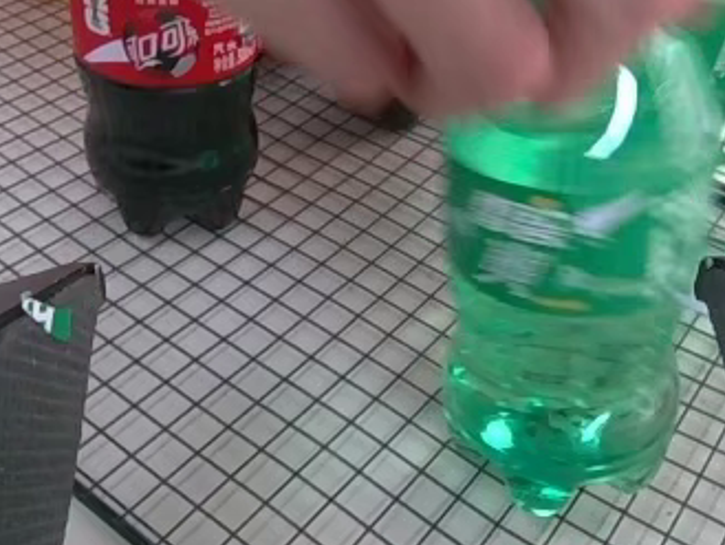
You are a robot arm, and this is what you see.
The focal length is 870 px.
<question>Would you say pixel (695, 515) lies more than 0.1m from where the camera is?</question>
<answer>yep</answer>
<question>Which is farther out, pixel (441, 521) or pixel (117, 217)?</question>
<answer>pixel (117, 217)</answer>
<question>Need the closer of pixel (408, 232) and pixel (78, 433) to the camera.</question>
<answer>pixel (78, 433)</answer>
<question>Estimate, in the real 3D scene, the distance from pixel (695, 515) to pixel (371, 56). [m] Just the number.</question>
<answer>0.181</answer>
<question>What is the direct line distance between pixel (408, 232) and pixel (78, 433)? [m] Just the number.</question>
<answer>0.253</answer>
<question>Tell me the distance from the viewpoint to pixel (582, 146). [m] Just the number.</question>
<answer>0.170</answer>
<question>From this vantage point, how far off is pixel (371, 56)? [m] Just the number.</question>
<answer>0.136</answer>
<question>So how far is pixel (582, 146) from pixel (441, 521)? [m] Just the number.</question>
<answer>0.120</answer>
